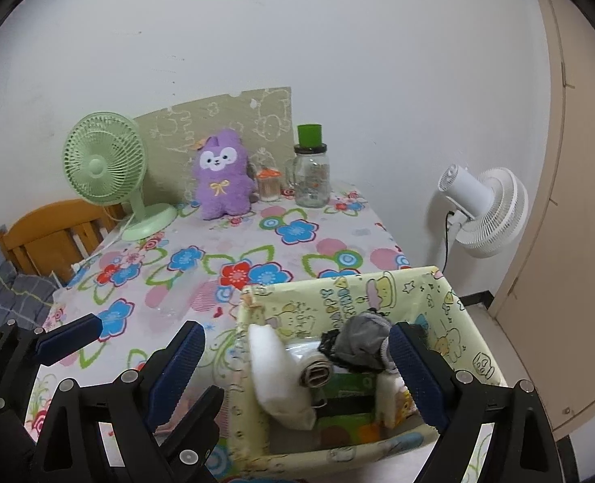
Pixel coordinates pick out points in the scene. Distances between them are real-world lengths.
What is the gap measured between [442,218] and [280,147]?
1.985 feet

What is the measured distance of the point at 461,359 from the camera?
16.1 centimetres

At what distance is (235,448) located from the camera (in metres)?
0.103

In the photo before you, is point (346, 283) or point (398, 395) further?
point (346, 283)

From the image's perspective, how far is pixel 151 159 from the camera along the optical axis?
1.966 feet

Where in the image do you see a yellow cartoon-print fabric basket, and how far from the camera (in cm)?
[339, 299], 22.9 cm

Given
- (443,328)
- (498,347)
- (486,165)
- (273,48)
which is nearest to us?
(443,328)

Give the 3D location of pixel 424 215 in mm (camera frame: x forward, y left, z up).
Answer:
(777, -432, 93)

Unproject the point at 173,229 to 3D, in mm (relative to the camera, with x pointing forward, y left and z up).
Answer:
(542, 294, 30)

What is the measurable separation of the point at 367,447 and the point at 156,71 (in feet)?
2.593

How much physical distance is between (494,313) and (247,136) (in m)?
1.453

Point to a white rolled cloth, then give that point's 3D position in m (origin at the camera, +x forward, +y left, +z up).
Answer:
[278,376], at (0.155, 0.013, -0.093)

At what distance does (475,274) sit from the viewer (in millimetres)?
974

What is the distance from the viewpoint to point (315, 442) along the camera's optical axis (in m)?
0.153

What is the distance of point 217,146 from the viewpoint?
22.21 inches

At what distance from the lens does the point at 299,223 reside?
1.696 feet

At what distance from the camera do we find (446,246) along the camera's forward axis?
65.5 cm

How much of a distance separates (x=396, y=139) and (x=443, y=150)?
0.178 m

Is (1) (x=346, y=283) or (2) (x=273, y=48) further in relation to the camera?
(2) (x=273, y=48)
